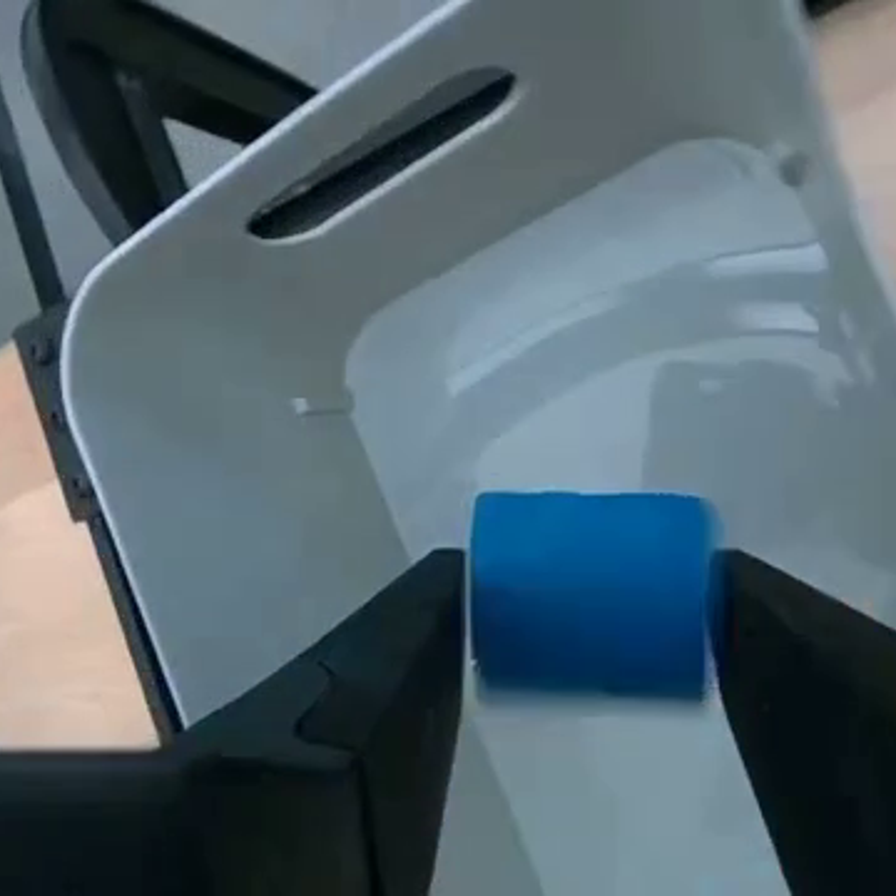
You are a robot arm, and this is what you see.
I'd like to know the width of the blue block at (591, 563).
About 29 millimeters.

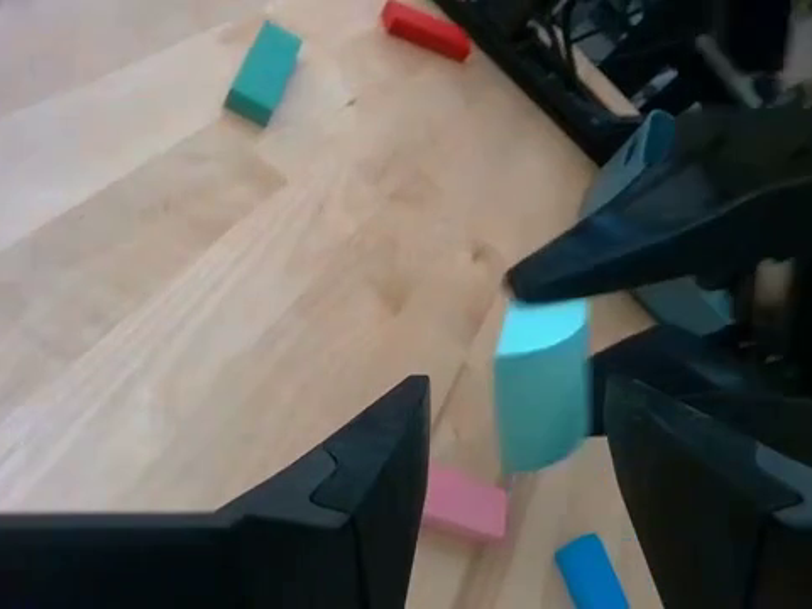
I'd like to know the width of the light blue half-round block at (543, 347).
About 20 millimeters.

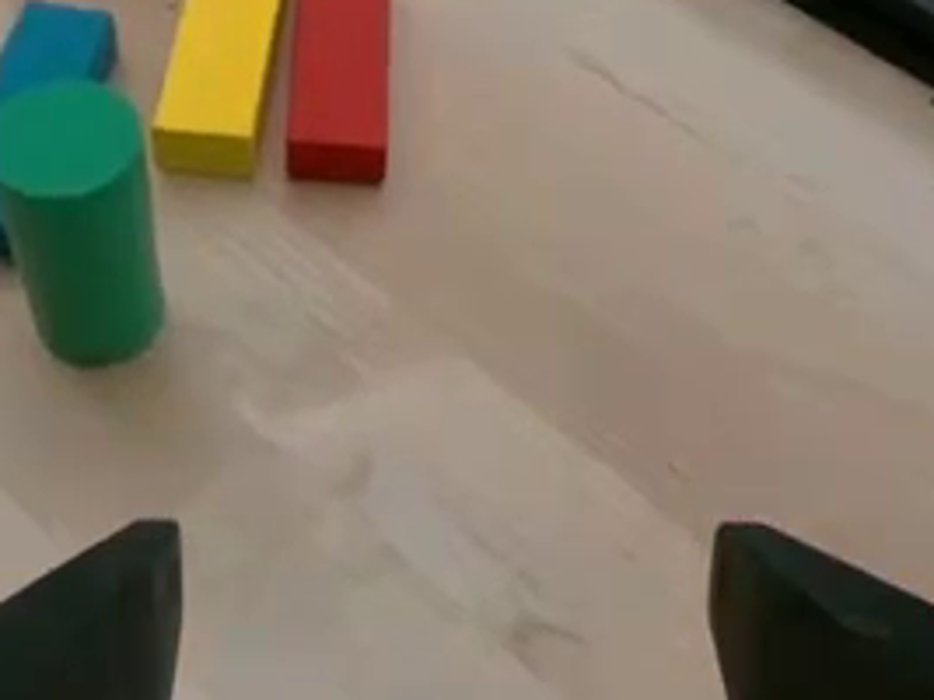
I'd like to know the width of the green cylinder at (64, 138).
About 28 millimeters.

